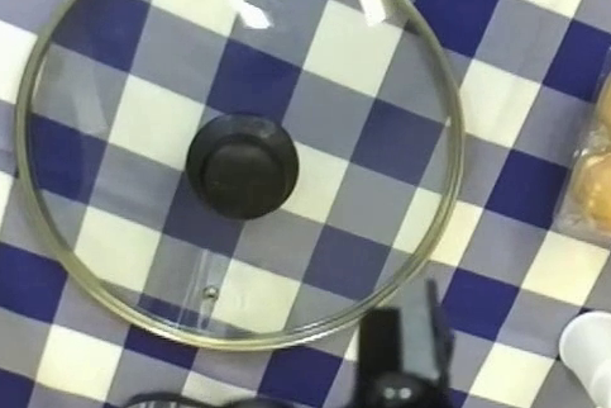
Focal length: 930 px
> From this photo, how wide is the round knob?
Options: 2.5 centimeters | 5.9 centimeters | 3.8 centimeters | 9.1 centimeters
5.9 centimeters
